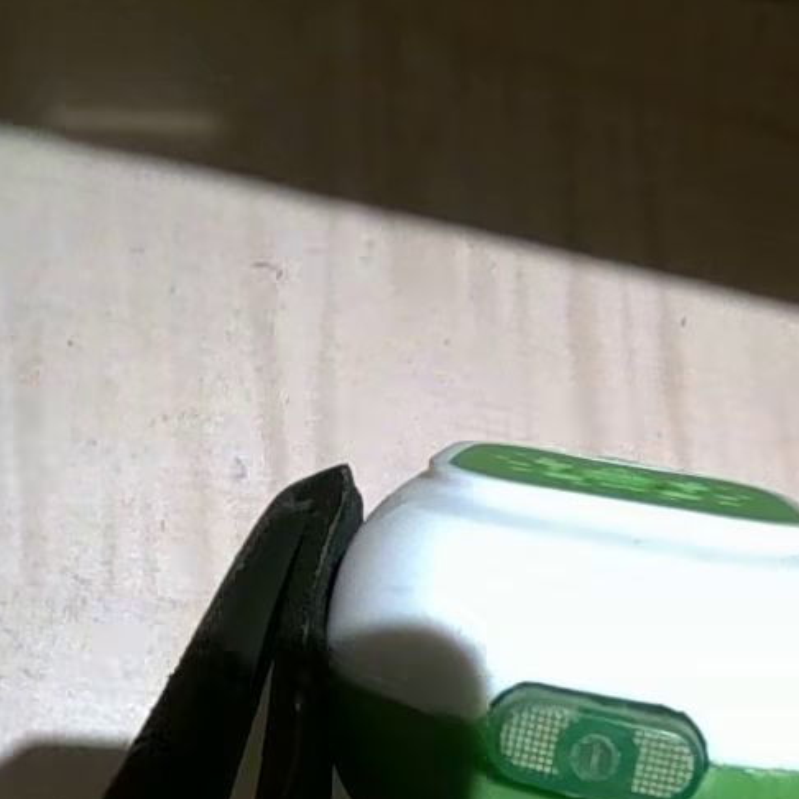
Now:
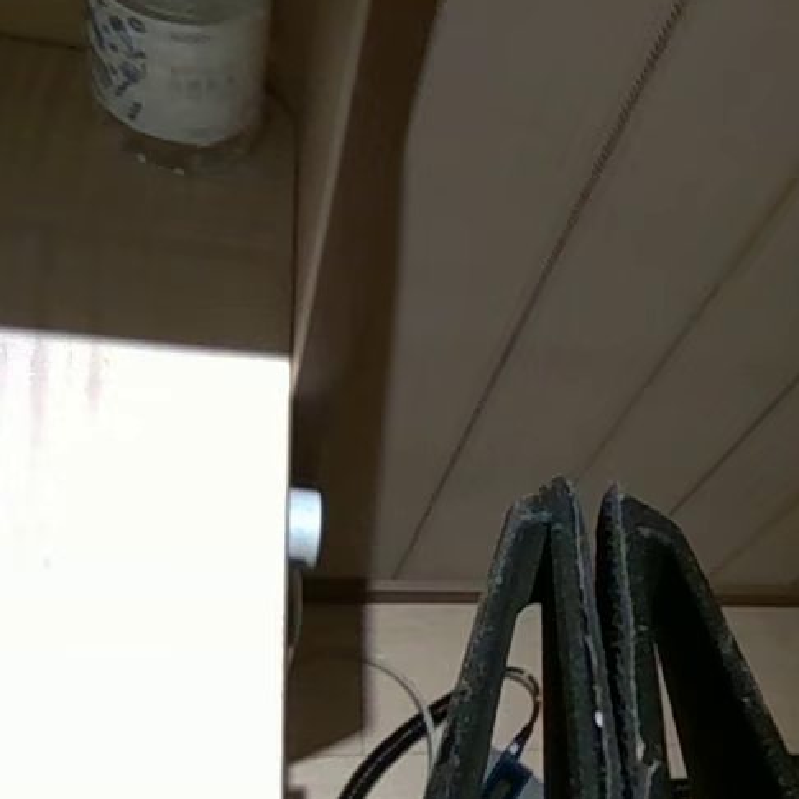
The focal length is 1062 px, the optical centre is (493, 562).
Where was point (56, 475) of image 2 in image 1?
hidden
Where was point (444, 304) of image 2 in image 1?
out of view
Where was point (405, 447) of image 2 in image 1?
hidden
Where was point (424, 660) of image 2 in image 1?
hidden
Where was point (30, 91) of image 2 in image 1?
out of view
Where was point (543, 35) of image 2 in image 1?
out of view
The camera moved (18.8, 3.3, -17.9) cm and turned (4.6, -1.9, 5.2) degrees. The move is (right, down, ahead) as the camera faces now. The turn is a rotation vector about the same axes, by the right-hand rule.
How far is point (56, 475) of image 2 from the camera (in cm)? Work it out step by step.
Match in image 1: hidden, so can't triangulate
Estimated depth ≈ 38.7 cm
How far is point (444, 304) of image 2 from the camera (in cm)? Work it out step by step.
Match in image 1: out of view, so can't triangulate
Estimated depth ≈ 75.4 cm
